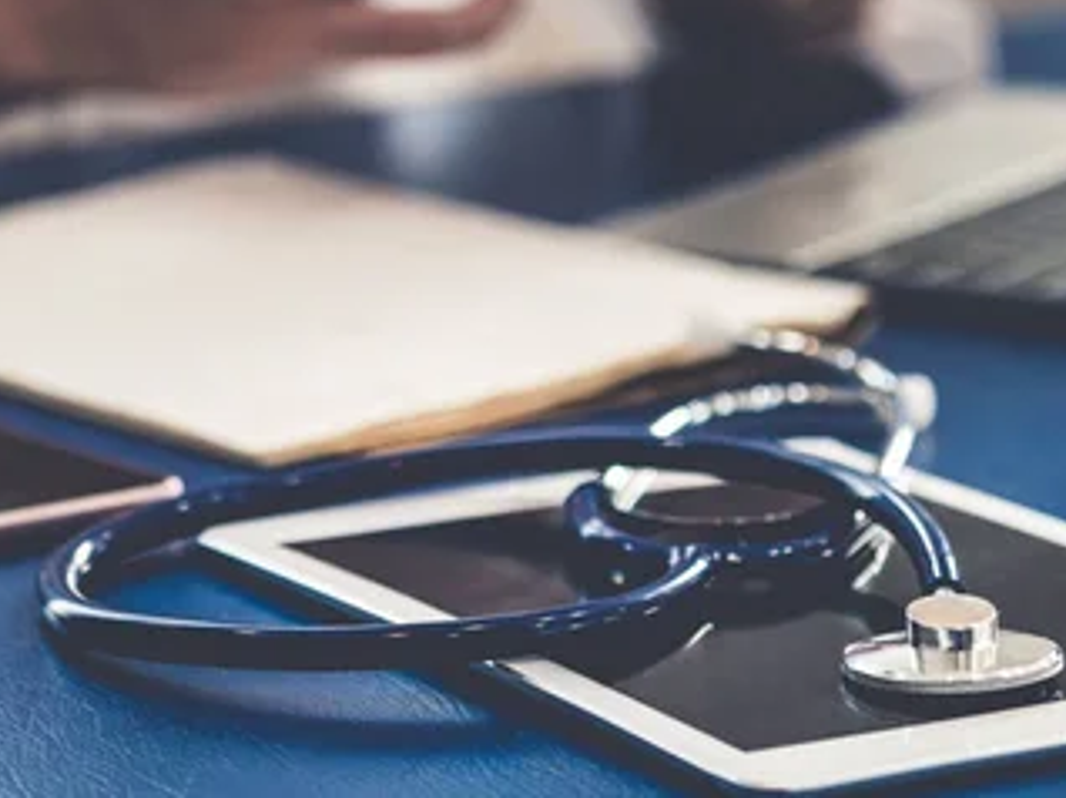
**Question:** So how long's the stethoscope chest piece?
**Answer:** 4.4 cm.

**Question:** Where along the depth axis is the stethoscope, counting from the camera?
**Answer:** 94.0 cm.

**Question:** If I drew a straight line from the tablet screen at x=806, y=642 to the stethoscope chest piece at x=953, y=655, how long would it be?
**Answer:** 4.1 cm.

